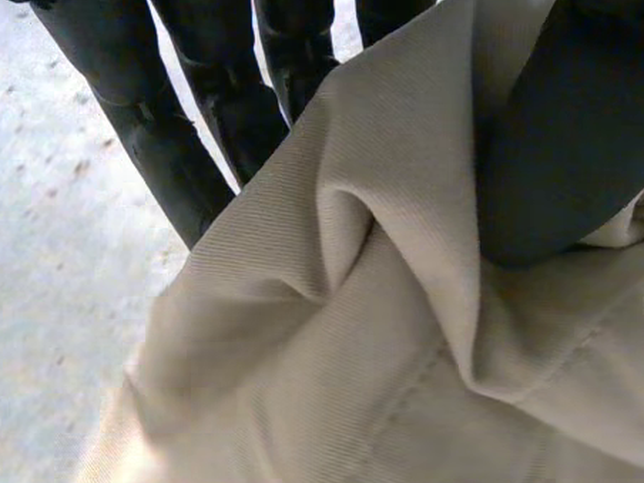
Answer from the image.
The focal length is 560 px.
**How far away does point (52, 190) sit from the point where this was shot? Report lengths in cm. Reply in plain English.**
Point (52, 190) sits about 59.8 cm away.

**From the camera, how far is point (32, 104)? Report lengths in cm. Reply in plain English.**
About 64.2 cm.

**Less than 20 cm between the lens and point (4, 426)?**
Nope

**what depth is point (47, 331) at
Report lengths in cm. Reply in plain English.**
That's 53.5 cm.

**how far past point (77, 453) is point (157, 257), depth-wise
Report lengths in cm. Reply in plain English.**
8.9 cm more distance.

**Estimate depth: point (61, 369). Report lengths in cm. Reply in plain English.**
52.2 cm from the camera.

